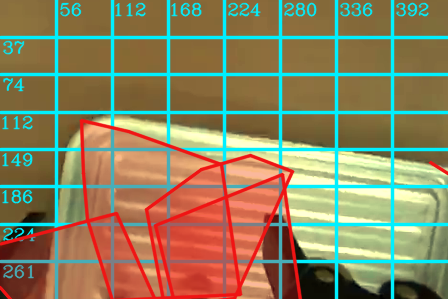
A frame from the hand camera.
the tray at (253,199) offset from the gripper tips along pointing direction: 7.6 centimetres
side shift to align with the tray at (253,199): right 5.4 centimetres
